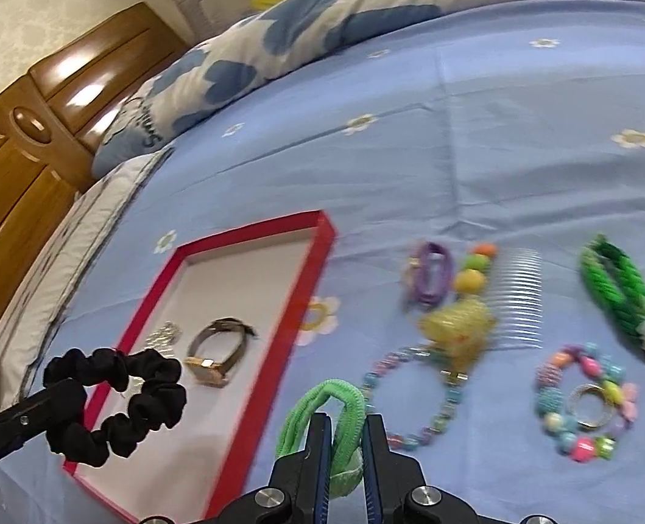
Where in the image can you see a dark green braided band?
(619, 286)

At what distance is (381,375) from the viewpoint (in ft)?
0.718

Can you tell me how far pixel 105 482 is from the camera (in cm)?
25.5

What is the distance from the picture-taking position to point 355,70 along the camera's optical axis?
644 mm

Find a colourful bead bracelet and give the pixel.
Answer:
(583, 408)

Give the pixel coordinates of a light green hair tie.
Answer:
(328, 403)

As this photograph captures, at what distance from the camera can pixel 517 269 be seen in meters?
0.224

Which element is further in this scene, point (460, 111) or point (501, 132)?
point (460, 111)

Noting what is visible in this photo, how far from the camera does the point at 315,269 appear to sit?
0.993ft

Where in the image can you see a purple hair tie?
[427, 273]

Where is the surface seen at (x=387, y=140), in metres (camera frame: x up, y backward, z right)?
(0.142, -0.412, 0.072)

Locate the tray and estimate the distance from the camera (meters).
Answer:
(315, 263), 0.304 meters

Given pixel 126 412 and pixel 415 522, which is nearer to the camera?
pixel 415 522

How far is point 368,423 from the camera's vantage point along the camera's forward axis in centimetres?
10.7

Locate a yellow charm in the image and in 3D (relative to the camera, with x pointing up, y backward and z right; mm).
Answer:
(458, 326), at (-33, -186, 71)

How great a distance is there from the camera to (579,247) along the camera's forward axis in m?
0.212

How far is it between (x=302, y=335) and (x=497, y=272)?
0.479ft

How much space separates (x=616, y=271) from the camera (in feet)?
0.583

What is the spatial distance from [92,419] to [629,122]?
61.2 centimetres

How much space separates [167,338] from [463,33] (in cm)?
70.3

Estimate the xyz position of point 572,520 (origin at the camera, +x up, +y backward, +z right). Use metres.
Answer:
(-0.111, -0.110, 0.113)

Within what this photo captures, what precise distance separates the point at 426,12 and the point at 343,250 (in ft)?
2.192

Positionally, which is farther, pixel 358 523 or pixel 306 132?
pixel 306 132
